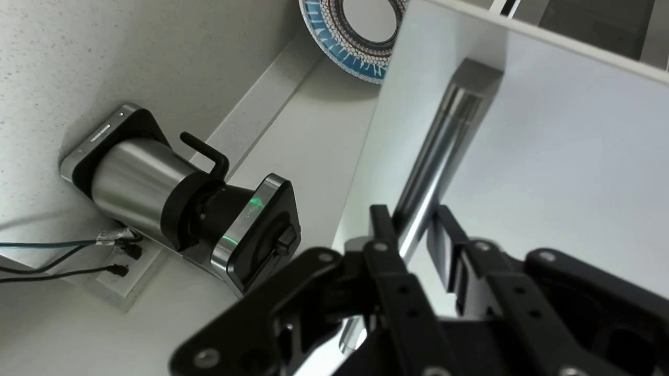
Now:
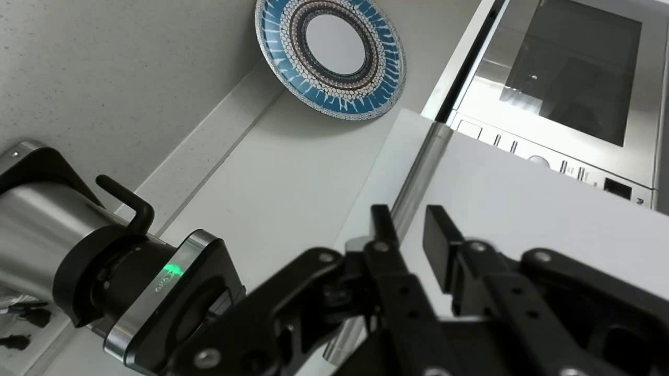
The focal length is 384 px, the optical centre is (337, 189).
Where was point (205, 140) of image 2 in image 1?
[255, 105]
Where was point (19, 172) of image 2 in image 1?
[123, 129]
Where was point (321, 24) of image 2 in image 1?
out of view
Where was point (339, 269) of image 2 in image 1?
on the gripper
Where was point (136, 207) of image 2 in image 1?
[215, 158]
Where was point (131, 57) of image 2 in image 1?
[200, 31]
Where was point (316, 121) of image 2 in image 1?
[353, 86]
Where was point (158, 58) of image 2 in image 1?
[220, 31]
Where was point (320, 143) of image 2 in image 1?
[356, 107]
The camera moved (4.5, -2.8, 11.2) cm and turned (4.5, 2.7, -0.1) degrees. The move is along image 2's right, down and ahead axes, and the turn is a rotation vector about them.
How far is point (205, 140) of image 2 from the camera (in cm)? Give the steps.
In image 1: (255, 105)
Lens distortion: small
With the camera's turn undone = (255, 105) rotated by (-4.5, -2.7, 0.1) degrees = (237, 135)
Parallax in x = 237 − 205 = 32 px
Pixels from centre = 237 − 337 = -100 px
Depth = (focal length × move right − pixels from centre × move ahead) / parallax = (384 × 4.5 − (-100) × 11.2) / 32 = (1728 − (-1120)) / 32 = 2848 / 32 = 89.0 cm
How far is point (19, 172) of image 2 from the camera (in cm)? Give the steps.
In image 1: (123, 129)
Lens distortion: small
With the camera's turn undone = (123, 129) rotated by (-4.5, -2.7, 0.1) degrees = (101, 158)
Parallax in x = 101 − 19 = 82 px
Pixels from centre = 101 − 337 = -236 px
Depth = (focal length × move right − pixels from centre × move ahead) / parallax = (384 × 4.5 − (-236) × 11.2) / 82 = (1728 − (-2643.2)) / 82 = 4371.2 / 82 = 53.3 cm
